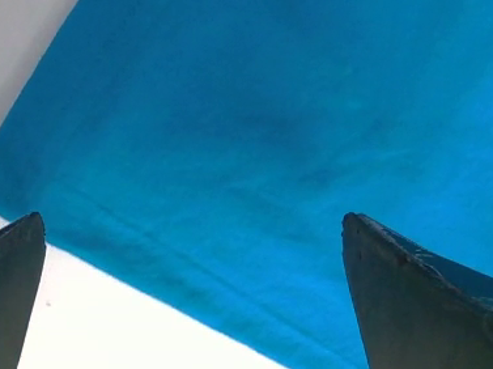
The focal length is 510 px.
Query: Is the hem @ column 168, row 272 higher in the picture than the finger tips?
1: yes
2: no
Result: 2
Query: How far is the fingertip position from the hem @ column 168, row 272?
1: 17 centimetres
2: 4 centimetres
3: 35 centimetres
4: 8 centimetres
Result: 2
